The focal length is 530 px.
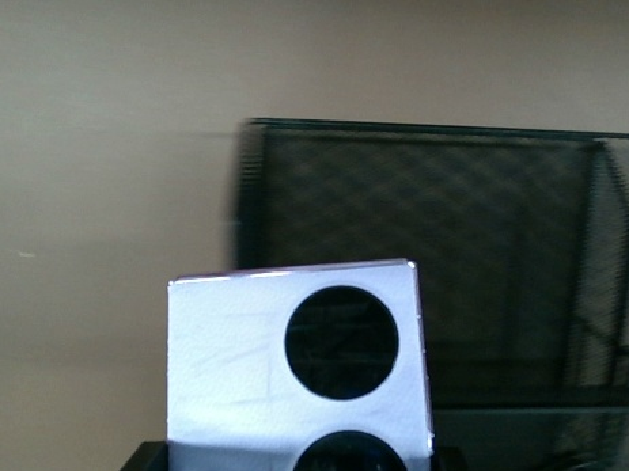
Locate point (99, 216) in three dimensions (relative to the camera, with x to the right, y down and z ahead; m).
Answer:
(-0.151, -0.013, 0.380)

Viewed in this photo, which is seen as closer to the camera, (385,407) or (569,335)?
(385,407)

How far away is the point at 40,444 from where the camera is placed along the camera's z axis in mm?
405

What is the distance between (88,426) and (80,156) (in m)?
0.205

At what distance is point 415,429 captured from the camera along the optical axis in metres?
0.142

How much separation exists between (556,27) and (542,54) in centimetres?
2.0

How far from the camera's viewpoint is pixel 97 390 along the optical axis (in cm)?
39.9

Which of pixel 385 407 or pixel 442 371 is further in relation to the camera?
pixel 442 371

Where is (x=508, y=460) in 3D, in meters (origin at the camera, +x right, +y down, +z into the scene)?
(0.153, 0.178, 0.395)

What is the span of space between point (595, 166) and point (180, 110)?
0.298 m

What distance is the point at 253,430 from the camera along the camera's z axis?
0.148m

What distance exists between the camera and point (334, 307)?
154 mm

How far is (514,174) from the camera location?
0.375 metres

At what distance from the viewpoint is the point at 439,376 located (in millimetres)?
394

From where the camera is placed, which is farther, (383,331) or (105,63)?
(105,63)

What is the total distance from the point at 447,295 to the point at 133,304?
9.13 inches

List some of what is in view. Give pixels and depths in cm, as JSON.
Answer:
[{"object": "basket", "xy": [514, 217], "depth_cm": 38.0}, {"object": "phone", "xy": [298, 421], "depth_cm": 14.7}]

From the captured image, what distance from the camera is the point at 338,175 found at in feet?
1.225
